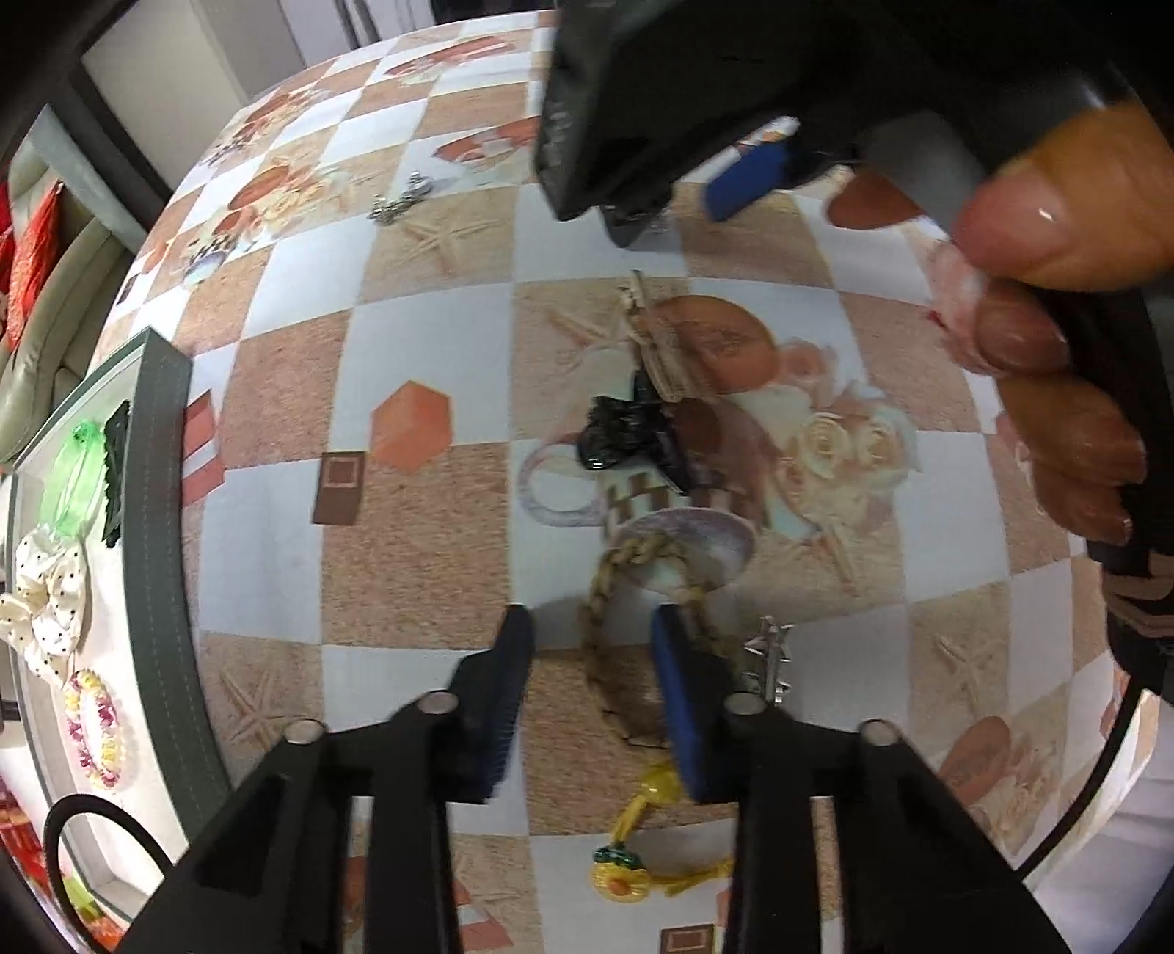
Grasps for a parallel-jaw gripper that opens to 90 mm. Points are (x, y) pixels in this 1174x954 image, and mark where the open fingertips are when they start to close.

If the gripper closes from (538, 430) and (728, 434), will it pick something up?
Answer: Yes

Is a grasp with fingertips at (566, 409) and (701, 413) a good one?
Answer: Yes

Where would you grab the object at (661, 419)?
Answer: [[514, 429], [748, 407]]

